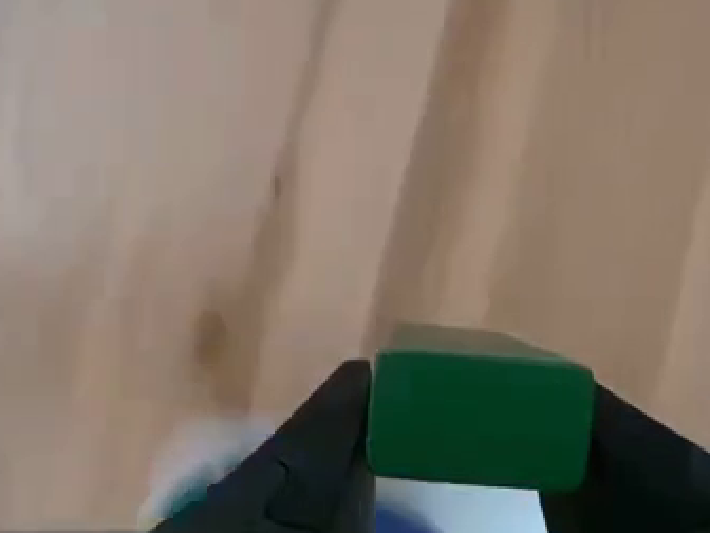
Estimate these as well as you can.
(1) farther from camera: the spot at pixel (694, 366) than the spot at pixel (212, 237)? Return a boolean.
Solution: True
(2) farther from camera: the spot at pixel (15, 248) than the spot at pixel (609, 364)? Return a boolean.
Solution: False
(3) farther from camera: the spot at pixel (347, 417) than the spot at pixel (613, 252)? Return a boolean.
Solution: False
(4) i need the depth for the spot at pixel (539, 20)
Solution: ~27.2 centimetres
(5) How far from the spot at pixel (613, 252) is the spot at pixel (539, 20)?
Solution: ~10.0 centimetres
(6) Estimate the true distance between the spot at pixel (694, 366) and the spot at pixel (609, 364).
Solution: ~4.8 centimetres
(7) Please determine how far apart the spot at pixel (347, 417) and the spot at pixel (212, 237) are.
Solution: ~15.9 centimetres
